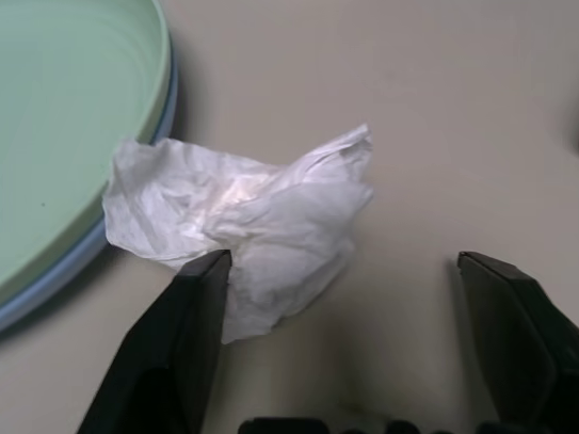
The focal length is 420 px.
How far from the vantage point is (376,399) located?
0.115m

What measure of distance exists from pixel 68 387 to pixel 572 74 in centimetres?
21.1

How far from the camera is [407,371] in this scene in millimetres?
117

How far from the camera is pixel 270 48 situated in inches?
7.49

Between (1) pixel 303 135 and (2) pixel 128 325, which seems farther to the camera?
(1) pixel 303 135

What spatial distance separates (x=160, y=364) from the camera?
0.238 feet

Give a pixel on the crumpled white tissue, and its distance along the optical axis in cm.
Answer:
(245, 215), 11.6 cm

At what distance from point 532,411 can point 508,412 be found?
11 millimetres

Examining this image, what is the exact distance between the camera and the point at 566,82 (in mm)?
158

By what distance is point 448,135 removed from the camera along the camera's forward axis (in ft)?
0.503

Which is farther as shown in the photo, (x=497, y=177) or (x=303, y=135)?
(x=303, y=135)

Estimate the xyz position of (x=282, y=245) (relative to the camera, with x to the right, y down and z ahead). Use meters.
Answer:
(-0.002, 0.008, 0.116)

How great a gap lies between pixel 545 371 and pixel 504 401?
20mm

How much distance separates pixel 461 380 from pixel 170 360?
8.2 cm

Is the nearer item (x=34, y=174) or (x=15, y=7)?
(x=34, y=174)

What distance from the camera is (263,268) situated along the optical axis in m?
0.116

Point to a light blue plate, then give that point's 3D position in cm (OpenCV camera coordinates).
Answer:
[38, 295], at (-7.2, 2.3, 12.2)

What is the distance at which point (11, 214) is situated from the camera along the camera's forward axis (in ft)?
0.504

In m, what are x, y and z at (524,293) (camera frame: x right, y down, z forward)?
(0.051, 0.017, 0.088)
